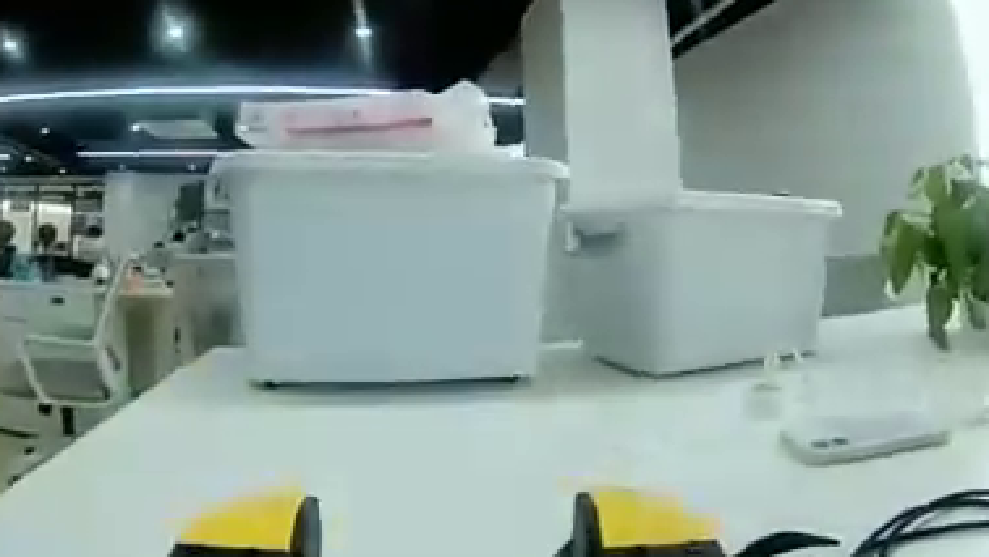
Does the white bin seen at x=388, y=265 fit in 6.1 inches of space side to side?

no

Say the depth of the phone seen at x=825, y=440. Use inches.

13.1 inches

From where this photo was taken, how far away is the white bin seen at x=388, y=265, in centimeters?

63.9 centimeters

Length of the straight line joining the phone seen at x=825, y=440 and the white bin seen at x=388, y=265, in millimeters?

490 millimeters

